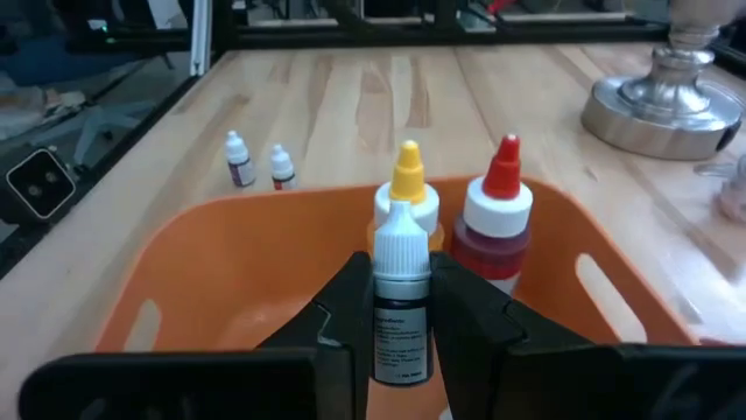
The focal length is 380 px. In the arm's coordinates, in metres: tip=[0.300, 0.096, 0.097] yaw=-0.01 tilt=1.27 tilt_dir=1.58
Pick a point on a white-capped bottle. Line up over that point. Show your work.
White-capped bottle: at (402, 343)
Going straight down, the gripper lands at: (408, 273)
Offset right in the image ≈ -0.004 m
Offset up in the image ≈ -0.022 m
Image right, in the arm's axes = (cos(yaw), sin(yaw)) = (cos(-0.01), sin(-0.01)) = (1.000, -0.010)
Image up, in the arm's axes = (-sin(yaw), cos(yaw)) = (0.010, 1.000)
Move = offset right × image right + offset up × image up = -0.004 × (1.000, -0.010) + (-0.022) × (0.010, 1.000) = (-0.004, -0.022) m
Target = tip + move = (0.300, 0.096) + (-0.004, -0.022) = (0.296, 0.074) m
Distance to move = √((-0.004)² + (-0.022)²) = 0.022 m
Lined up before the move (within 0.02 m)? 0.022 ≥ 0.02, so no
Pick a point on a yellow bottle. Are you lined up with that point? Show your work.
Yellow bottle: at (408, 188)
Going straight down, the gripper lands at: (408, 273)
Offset right in the image ≈ 0.004 m
Offset up in the image ≈ 0.048 m
Image right, in the arm's axes = (cos(yaw), sin(yaw)) = (cos(-0.01), sin(-0.01)) = (1.000, -0.010)
Image up, in the arm's axes = (-sin(yaw), cos(yaw)) = (0.010, 1.000)
Move = offset right × image right + offset up × image up = 0.004 × (1.000, -0.010) + 0.048 × (0.010, 1.000) = (0.004, 0.048) m
Target = tip + move = (0.300, 0.096) + (0.004, 0.048) = (0.304, 0.144) m
Distance to move = √(0.004² + 0.048²) = 0.048 m
Lined up (within 0.02 m)? 0.048 ≥ 0.02, so no
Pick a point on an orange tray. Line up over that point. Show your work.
Orange tray: at (216, 281)
Going straight down, the gripper lands at: (408, 273)
Offset right in the image ≈ -0.101 m
Offset up in the image ≈ 0.062 m (measured parallel to the ground, though from here the point appears below the landing spot)
Image right, in the arm's axes = (cos(yaw), sin(yaw)) = (cos(-0.01), sin(-0.01)) = (1.000, -0.010)
Image up, in the arm's axes = (-sin(yaw), cos(yaw)) = (0.010, 1.000)
Move = offset right × image right + offset up × image up = -0.101 × (1.000, -0.010) + 0.062 × (0.010, 1.000) = (-0.100, 0.063) m
Target = tip + move = (0.300, 0.096) + (-0.100, 0.063) = (0.200, 0.159) m
Distance to move = √((-0.100)² + 0.063²) = 0.118 m
Lined up before the move (within 0.02 m)? 0.118 ≥ 0.02, so no
